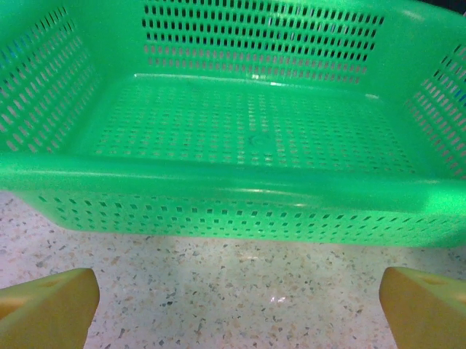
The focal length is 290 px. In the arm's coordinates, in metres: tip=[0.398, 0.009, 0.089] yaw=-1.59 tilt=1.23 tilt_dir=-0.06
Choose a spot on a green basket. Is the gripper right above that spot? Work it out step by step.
Green basket: pixel (218, 185)
Where the gripper would land: (221, 346)
Offset right in the image ~ -0.009 m
Offset up in the image ~ 0.027 m
Image right, in the arm's axes = (cos(yaw), sin(yaw)) = (cos(-1.59), sin(-1.59)) = (-0.019, -1.000)
Image up, in the arm's axes = (-sin(yaw), cos(yaw)) = (1.000, -0.019)
Move = offset right * image right + offset up * image up = -0.009 * (-0.019, -1.000) + 0.027 * (1.000, -0.019) = (0.027, 0.008) m
New position = tip + move = (0.398, 0.009) + (0.027, 0.008) = (0.425, 0.017) m
Length of the move = sqrt(0.027**2 + 0.008**2) = 0.028 m
Lined up (within 0.02 m)? 0.028 >= 0.02, so no
